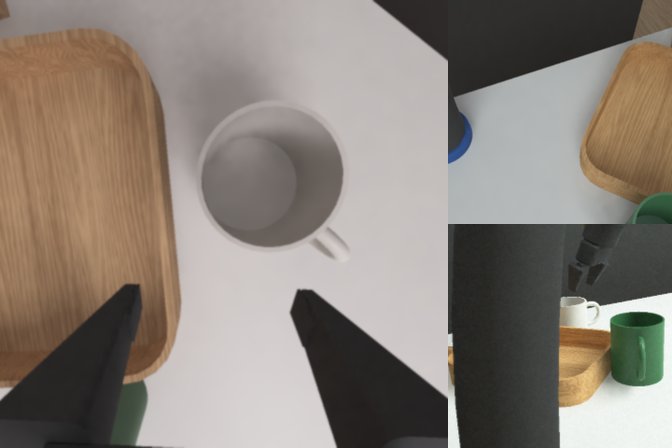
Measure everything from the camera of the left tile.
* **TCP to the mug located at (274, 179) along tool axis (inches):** 5
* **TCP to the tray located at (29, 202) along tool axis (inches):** 5
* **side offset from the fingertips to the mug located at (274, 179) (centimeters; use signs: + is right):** 6
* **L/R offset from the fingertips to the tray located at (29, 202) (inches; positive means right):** -6
